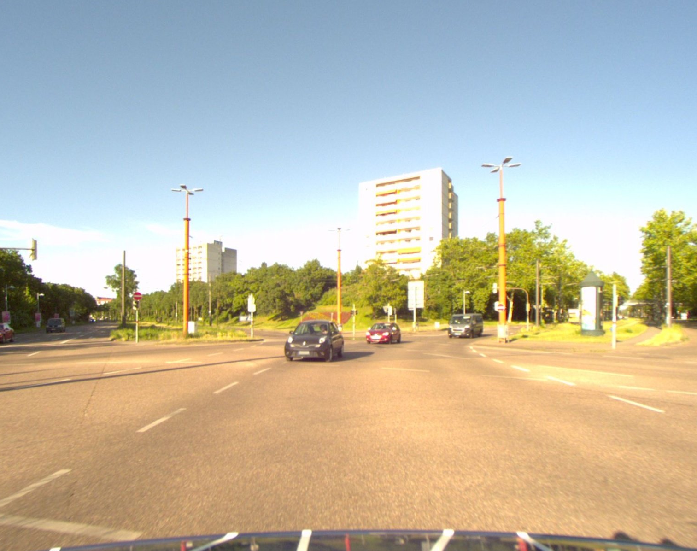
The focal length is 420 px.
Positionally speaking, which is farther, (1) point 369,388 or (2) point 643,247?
(2) point 643,247

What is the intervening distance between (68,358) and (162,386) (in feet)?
34.1

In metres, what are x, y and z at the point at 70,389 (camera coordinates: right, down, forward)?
(-6.71, 2.73, 9.23)

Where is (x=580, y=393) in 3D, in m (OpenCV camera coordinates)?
(5.47, 2.86, 10.41)

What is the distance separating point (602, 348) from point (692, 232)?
28.5m

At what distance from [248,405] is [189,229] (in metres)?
29.6

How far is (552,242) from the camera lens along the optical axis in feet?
184

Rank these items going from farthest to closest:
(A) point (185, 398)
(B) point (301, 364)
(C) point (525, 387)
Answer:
(B) point (301, 364)
(C) point (525, 387)
(A) point (185, 398)

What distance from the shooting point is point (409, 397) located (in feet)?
30.1

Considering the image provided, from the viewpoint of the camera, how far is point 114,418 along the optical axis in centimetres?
658

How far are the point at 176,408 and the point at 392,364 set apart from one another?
34.8 feet

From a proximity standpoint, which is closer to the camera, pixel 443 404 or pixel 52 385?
pixel 443 404

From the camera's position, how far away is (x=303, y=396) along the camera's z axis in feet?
28.3

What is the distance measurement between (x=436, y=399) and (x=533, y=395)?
2.56 meters

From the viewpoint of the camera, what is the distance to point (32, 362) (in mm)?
15338

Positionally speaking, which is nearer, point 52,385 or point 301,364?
point 52,385

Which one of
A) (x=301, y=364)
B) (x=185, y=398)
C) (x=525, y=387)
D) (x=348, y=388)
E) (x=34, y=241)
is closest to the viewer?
(x=185, y=398)

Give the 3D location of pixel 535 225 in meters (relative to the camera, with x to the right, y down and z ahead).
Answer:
(23.30, -6.08, 57.18)

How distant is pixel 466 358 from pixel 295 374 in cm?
1152

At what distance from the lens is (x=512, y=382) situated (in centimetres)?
1216

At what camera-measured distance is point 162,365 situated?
46.6 feet

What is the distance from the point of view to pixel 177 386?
9.77 metres

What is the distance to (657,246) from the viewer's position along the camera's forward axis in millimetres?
48298
